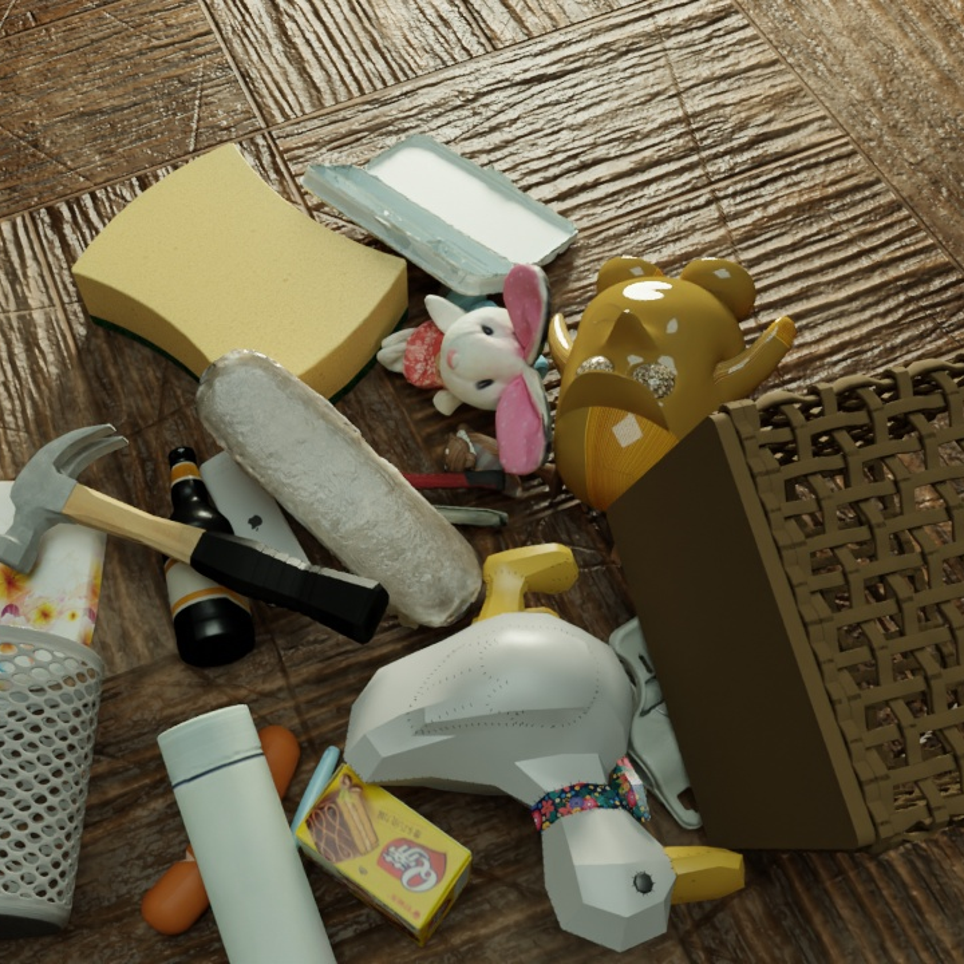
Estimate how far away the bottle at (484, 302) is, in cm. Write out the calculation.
Opposite edges: (450, 288), (551, 369)
Actual size parallel to the image plane: about 11.2 cm
Size in the image = sqrt((551 - 450)^2 + (369 - 288)^2) = 129 px
Focal length: about 1230 px
Distance = focal length * actual size / size in the image = 1230 * 11.2 / 129 = 106.8 cm
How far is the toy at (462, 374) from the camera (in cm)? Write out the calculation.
Opposite edges: (517, 264), (517, 476)
Actual size parallel to the image plane: about 17.0 cm
Size in the image = 476 - 264 = 212 px
Distance = focal length * actual size / size in the image = 1230 * 17.0 / 212 = 98.6 cm
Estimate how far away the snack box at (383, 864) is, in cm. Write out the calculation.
Opposite edges: (313, 802), (453, 902)
Actual size parallel to the image plane: about 11.6 cm
Size in the image = sqrt((453 - 313)^2 + (902 - 802)^2) = 172 px
Distance = focal length * actual size / size in the image = 1230 * 11.6 / 172 = 83.0 cm
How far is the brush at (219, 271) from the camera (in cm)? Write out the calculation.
Opposite edges: (123, 209), (363, 373)
Actual size parallel to the image plane: about 25.5 cm
Size in the image = sqrt((363 - 123)^2 + (373 - 209)^2) = 291 px
Distance = focal length * actual size / size in the image = 1230 * 25.5 / 291 = 107.8 cm
